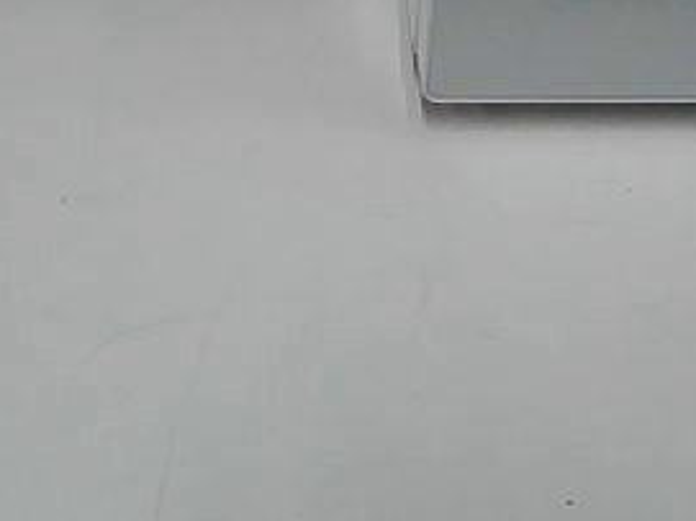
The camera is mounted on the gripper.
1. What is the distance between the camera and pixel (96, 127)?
Close to 53.7 centimetres.
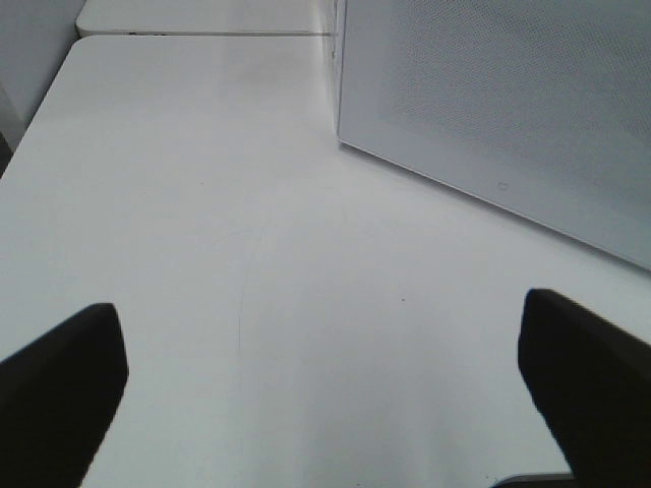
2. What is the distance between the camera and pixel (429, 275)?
Close to 43.3 centimetres.
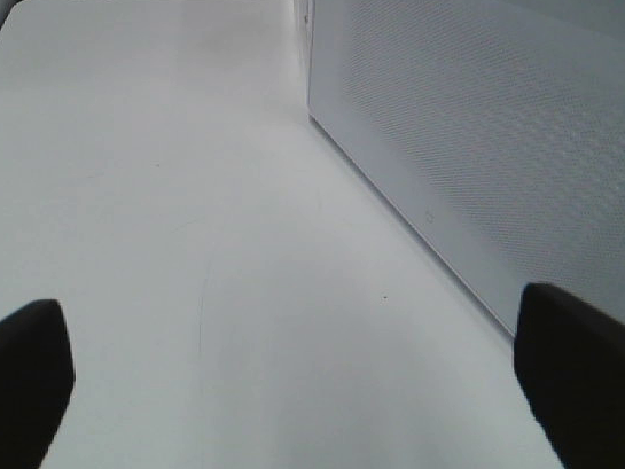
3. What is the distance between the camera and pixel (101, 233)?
Close to 44.7 centimetres.
